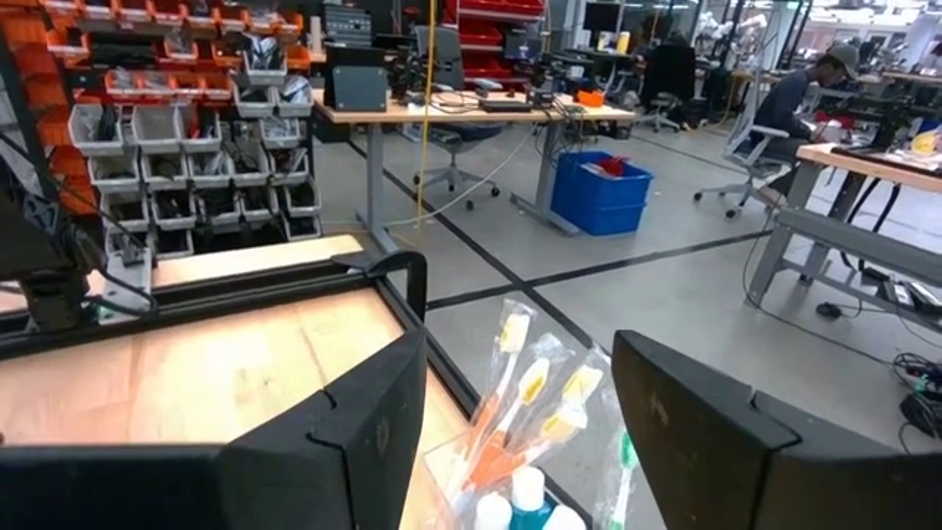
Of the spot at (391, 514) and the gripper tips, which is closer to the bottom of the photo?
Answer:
the spot at (391, 514)
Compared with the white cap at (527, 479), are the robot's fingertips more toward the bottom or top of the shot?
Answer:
top
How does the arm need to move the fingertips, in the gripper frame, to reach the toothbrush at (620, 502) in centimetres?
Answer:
8.2 to the right / 18.7 down / 13.0 forward
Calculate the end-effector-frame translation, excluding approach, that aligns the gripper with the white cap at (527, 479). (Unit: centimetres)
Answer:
2.7 to the right / 19.8 down
